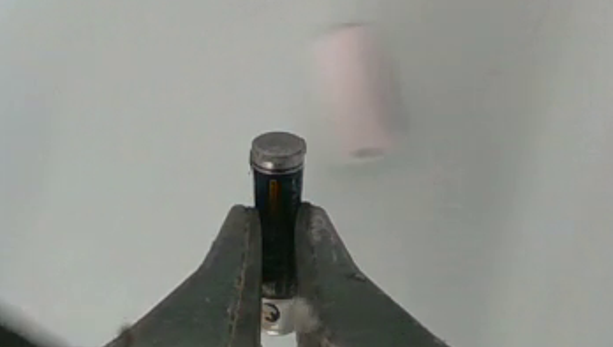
The shiny metal end cap at (279, 152): less than 5.4 cm from camera? (Y/N)
N
Point (374, 46): less than 80 cm from camera? (Y/N)
Y
Point (85, 194): less than 20 cm from camera? (Y/N)
N
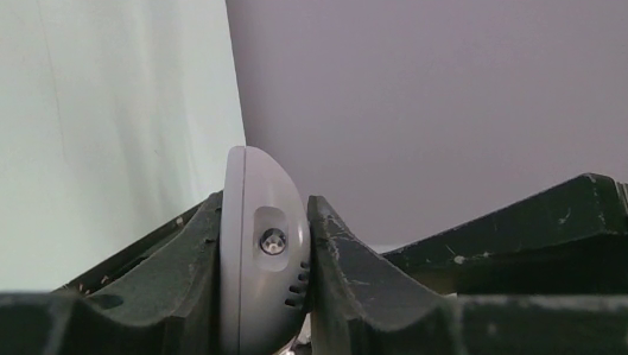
The small emitter at (273, 241): less than 20 cm from camera? (Y/N)
Y
Point (58, 242): less than 20 cm from camera? (Y/N)
N
Point (507, 73): less than 120 cm from camera? (Y/N)
Y
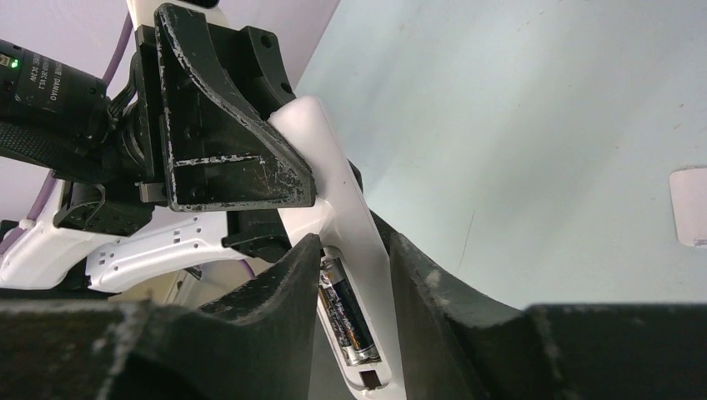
The batteries at (346, 321): less than 20 cm from camera? (Y/N)
Y
Point (61, 29): less than 24 cm from camera? (Y/N)
N
Point (14, 135): less than 30 cm from camera? (Y/N)
Y
